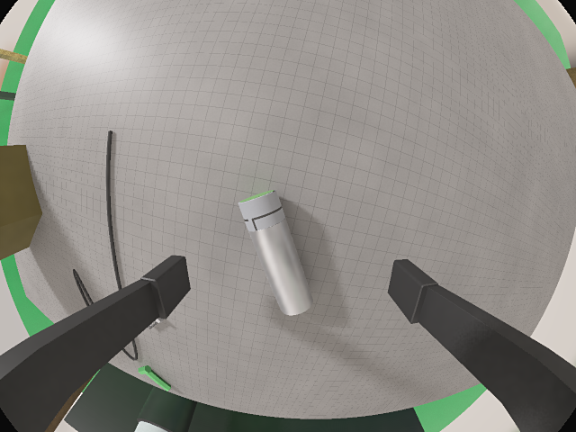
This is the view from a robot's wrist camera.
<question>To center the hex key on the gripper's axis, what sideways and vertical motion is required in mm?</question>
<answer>144 mm left, 150 mm down.</answer>
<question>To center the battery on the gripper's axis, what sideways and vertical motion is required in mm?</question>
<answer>6 mm left, 12 mm up.</answer>
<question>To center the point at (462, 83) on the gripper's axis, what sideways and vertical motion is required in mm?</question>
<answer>132 mm right, 129 mm up.</answer>
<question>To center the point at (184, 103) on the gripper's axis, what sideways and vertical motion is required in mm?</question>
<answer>64 mm left, 96 mm up.</answer>
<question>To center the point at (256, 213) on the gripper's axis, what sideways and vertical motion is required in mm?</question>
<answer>16 mm left, 31 mm up.</answer>
